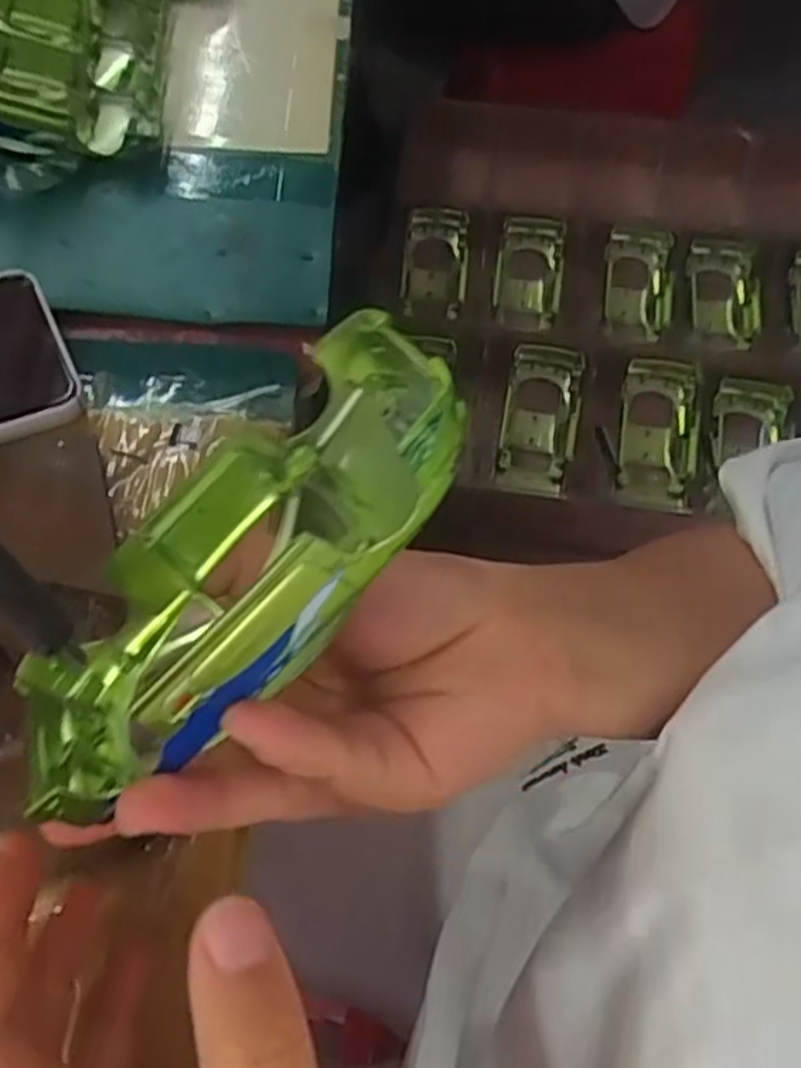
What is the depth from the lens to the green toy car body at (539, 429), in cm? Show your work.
Opposite edges: (552, 346), (528, 492)
True size across the view ≈ 11.2 cm
Size in the image = √((552 - 528)² + (492 - 346)²) = 148 px
Focal length ≈ 820 px
Depth = focal length · true size / size in the image = 820 · 11.2 / 148 = 62.1 cm
